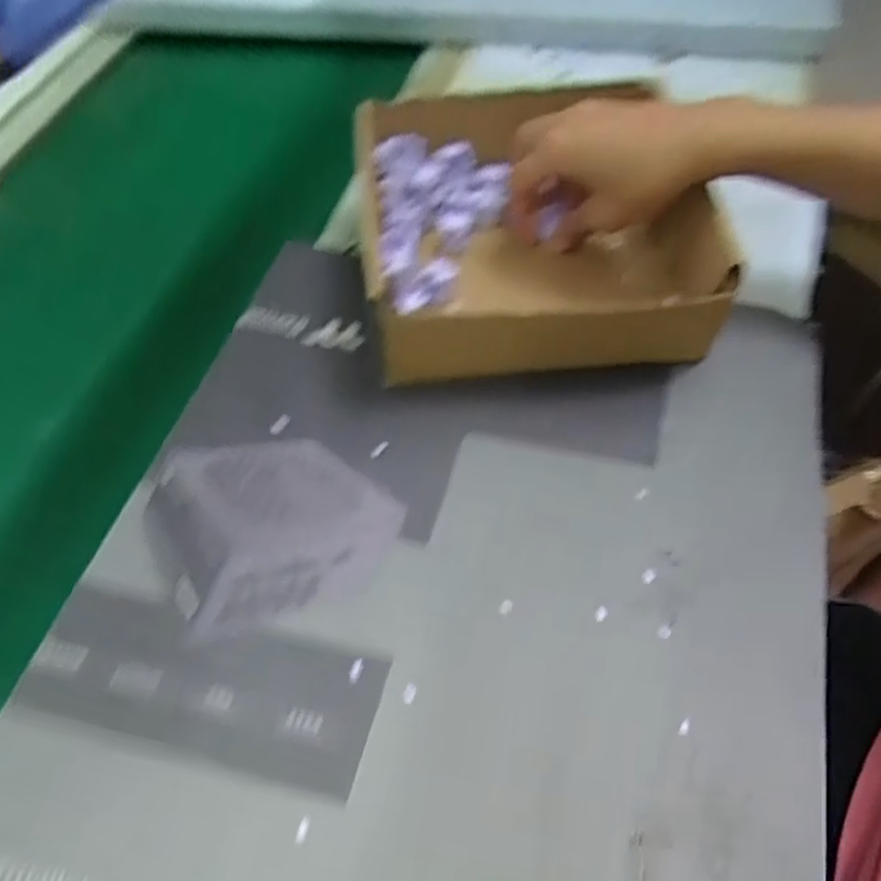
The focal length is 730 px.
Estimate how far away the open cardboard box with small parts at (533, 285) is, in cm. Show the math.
Endpoints: (358, 243), (737, 246)
Actual size ~ 24.7 cm
Apparent size = sqrt((737 - 358)**2 + (246 - 243)**2) = 379 px
Depth = focal length * actual size / apparent size = 730 * 24.7 / 379 = 47.6 cm
